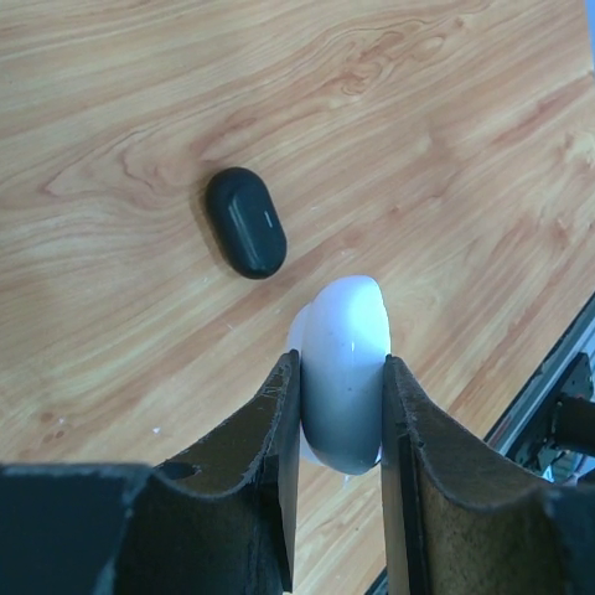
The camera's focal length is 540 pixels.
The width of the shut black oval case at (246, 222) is 3.8 centimetres.
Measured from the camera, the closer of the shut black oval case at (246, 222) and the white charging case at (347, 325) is the white charging case.
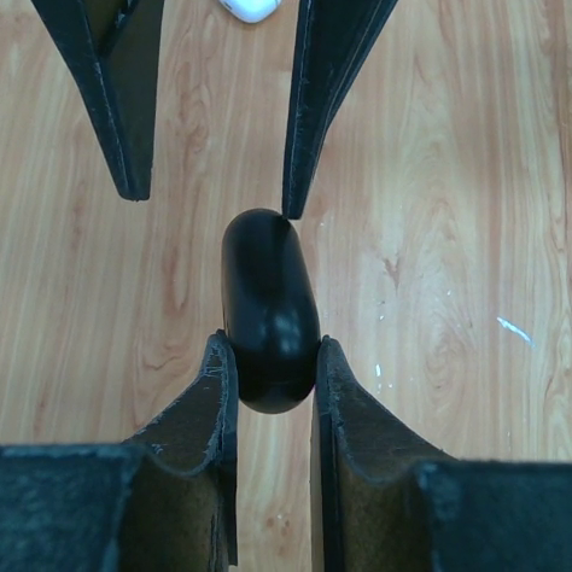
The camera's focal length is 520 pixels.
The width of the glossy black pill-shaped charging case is 2.4 centimetres.
